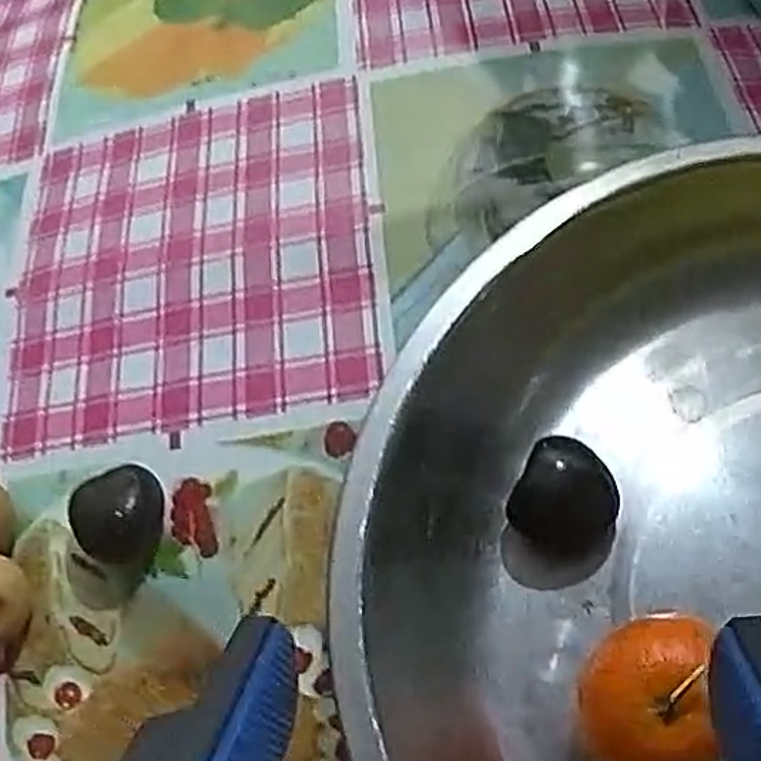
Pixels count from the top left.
- Which side edge of the image, right or left, would the dark fruit at (567, 496) reach first if pushed sideways along the shortest route out?
= right
- Suppose you trimmed away the left half of the picture. Would most of the steel bowl at (726, 315) remain?
= yes
- If something struck the steel bowl at (726, 315) on its left as seen in the photo, would the steel bowl at (726, 315) move toward the edge or the middle of the frame?
= the edge
